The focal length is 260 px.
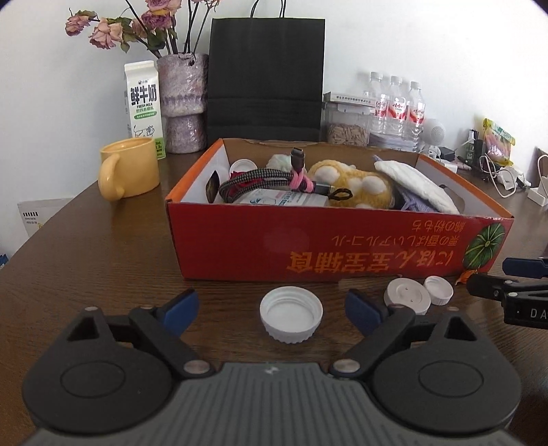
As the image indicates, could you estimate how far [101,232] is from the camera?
26.2cm

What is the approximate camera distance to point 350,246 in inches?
7.18

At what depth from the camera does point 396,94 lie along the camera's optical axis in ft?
1.851

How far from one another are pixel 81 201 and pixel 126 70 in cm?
29.8

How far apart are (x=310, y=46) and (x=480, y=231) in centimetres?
48.6

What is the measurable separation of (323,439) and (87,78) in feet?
2.933

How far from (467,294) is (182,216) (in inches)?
10.16

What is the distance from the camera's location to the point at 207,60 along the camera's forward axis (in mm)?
479

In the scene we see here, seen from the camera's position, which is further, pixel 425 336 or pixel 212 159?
pixel 212 159

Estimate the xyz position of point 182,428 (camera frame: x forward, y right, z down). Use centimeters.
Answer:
(3.7, -1.8, 3.9)

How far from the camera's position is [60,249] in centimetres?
22.6

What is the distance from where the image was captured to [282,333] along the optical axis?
14.8 cm

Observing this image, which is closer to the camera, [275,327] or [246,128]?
[275,327]

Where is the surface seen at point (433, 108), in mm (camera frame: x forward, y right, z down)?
(602, 490, -365)

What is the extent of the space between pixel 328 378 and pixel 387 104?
69.4 cm

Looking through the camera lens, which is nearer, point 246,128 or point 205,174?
point 205,174

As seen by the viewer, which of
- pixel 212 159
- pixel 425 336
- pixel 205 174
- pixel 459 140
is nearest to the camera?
pixel 425 336

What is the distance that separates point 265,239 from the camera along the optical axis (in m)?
0.178

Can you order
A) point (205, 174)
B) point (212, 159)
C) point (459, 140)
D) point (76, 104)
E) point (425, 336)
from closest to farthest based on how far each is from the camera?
1. point (425, 336)
2. point (205, 174)
3. point (212, 159)
4. point (76, 104)
5. point (459, 140)

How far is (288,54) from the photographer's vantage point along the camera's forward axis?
0.456 metres

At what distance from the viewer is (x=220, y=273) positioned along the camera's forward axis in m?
0.197

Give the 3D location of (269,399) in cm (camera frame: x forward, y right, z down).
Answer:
(4.7, -0.1, 3.7)

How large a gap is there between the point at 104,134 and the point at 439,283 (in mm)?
853
